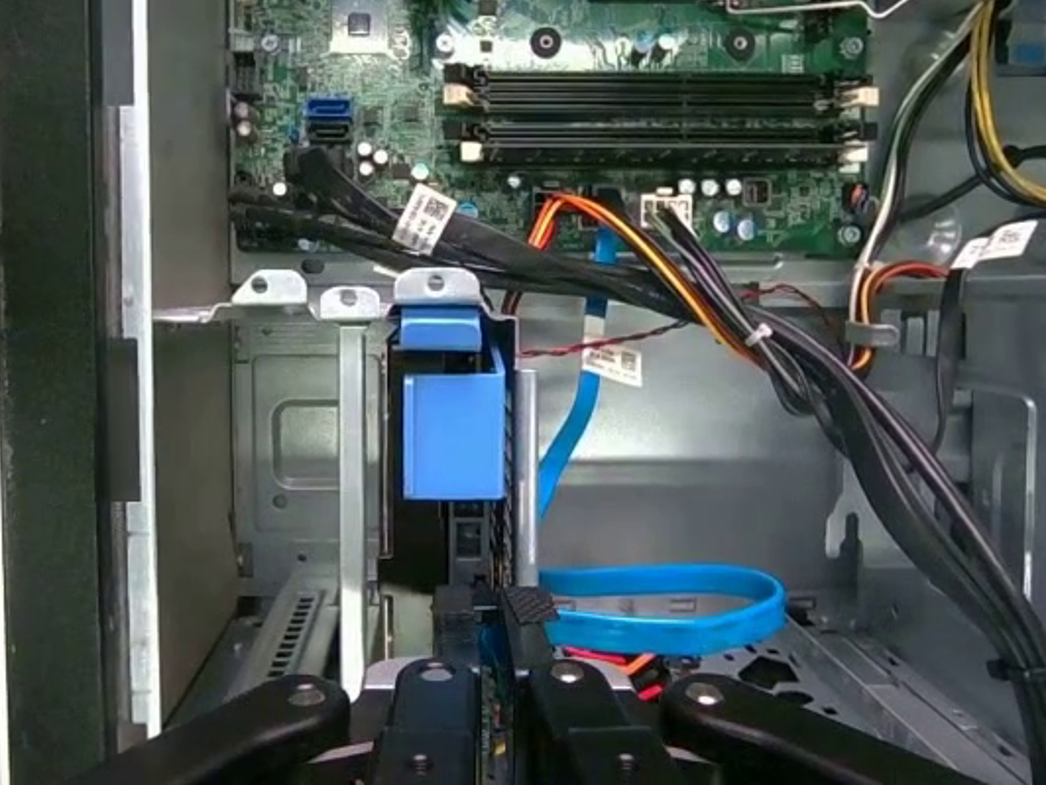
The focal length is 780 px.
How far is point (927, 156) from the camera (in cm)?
31.0
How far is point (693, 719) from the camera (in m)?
0.10
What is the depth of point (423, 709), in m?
0.10
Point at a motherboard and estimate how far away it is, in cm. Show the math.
Pixel: (488, 18)
Edges: (231, 49), (868, 49)
Size in pixels = 868 - 231 = 637 px
Real size ~ 24.3 cm
Distance from the camera = focal length * real size / size in pixels = 780 * 24.3 / 637 = 29.8 cm
